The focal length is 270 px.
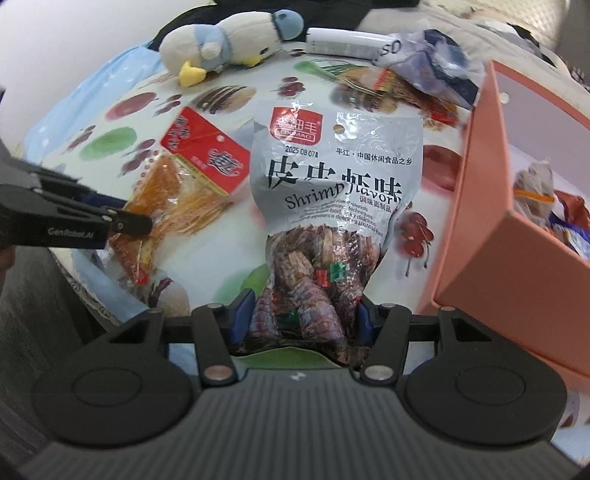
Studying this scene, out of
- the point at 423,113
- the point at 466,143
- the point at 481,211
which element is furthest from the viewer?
the point at 423,113

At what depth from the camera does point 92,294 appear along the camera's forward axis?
214 mm

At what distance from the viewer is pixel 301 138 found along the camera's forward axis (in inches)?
5.80

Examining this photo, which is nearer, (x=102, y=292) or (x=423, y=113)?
(x=102, y=292)

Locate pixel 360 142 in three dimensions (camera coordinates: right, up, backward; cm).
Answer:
(3.5, 5.0, -14.9)

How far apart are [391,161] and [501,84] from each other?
310 millimetres

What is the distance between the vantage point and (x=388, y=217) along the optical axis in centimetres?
13.8

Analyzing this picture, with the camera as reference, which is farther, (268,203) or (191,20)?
(191,20)

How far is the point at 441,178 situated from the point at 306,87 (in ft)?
0.816

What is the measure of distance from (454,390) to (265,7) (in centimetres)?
75.2

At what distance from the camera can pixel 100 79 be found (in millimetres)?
502

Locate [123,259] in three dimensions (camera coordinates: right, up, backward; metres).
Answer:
(-0.152, -0.026, -0.201)

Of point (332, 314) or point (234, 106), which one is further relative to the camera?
point (234, 106)

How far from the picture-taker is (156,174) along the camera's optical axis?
8.73 inches

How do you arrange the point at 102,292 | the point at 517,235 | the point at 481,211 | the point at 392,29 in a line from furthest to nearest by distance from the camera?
the point at 392,29 > the point at 102,292 > the point at 481,211 > the point at 517,235

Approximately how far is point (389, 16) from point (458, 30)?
18.6cm

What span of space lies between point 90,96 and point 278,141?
62.8cm

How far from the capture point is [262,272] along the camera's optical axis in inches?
8.08

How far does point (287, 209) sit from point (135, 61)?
0.765 meters

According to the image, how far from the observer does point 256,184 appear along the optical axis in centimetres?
14.7

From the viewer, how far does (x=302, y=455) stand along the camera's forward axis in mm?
34

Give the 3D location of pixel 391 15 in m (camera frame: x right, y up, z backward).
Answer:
(0.228, 0.531, -0.495)

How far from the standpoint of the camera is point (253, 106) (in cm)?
35.9
